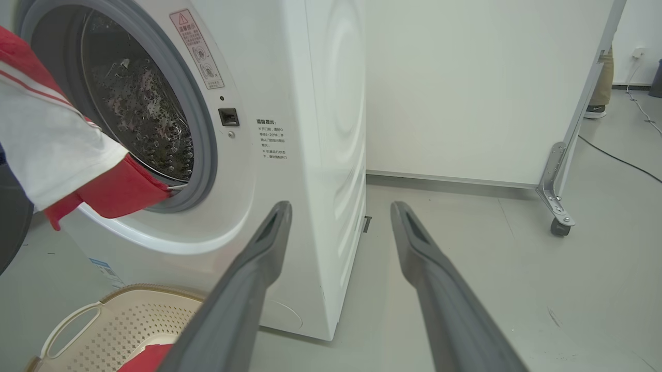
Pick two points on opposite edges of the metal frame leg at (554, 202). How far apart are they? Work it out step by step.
Physical size ≈ 26.7 cm
Endpoints: (550, 151), (558, 235)
Size in pixels = √((558 − 550)² + (235 − 151)²) = 84 px
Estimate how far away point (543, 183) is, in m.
0.829
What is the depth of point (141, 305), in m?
0.533
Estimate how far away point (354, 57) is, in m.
0.501
